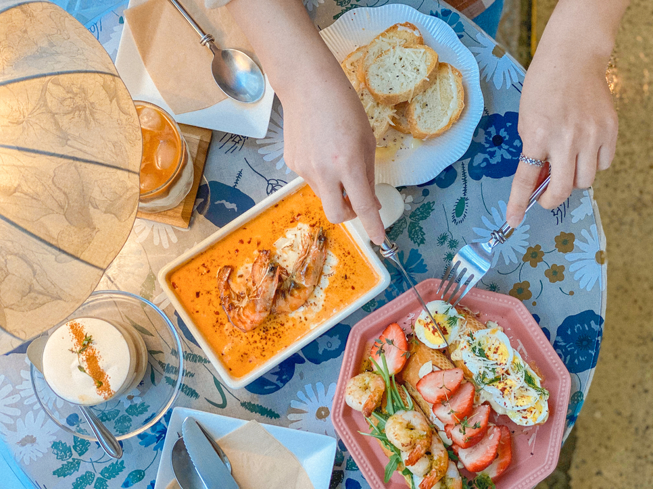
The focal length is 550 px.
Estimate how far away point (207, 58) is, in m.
0.53
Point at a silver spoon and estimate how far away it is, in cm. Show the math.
Position in the image: (86, 410)
Edges: (30, 343), (120, 456)
Size in the image = sqrt((120 - 30)^2 + (456 - 343)^2) = 144 px
Actual size ≈ 13.1 cm
Distance = focal length * actual size / size in the image = 550 * 13.1 / 144 = 50.0 cm
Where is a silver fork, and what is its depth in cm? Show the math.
Position in the image: (477, 258)
Edges: (442, 298), (550, 177)
Size in the image = sqrt((550 - 442)^2 + (298 - 177)^2) = 162 px
Actual size ≈ 14.7 cm
Distance = focal length * actual size / size in the image = 550 * 14.7 / 162 = 49.9 cm
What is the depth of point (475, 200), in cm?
53.4
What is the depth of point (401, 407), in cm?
51.0
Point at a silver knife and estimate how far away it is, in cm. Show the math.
Position in the image: (391, 255)
Edges: (384, 240), (448, 344)
Size in the image = sqrt((448 - 384)^2 + (344 - 240)^2) = 122 px
Actual size ≈ 11.0 cm
Distance = focal length * actual size / size in the image = 550 * 11.0 / 122 = 49.6 cm
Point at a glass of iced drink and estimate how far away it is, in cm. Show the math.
Position in the image: (162, 160)
Edges: (157, 106), (167, 209)
Size in the image = sqrt((167 - 157)^2 + (209 - 106)^2) = 103 px
Actual size ≈ 9.3 cm
Distance = focal length * actual size / size in the image = 550 * 9.3 / 103 = 49.7 cm
